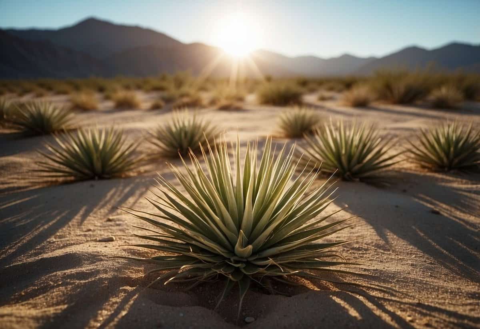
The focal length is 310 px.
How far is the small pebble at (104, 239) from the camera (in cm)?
316.4
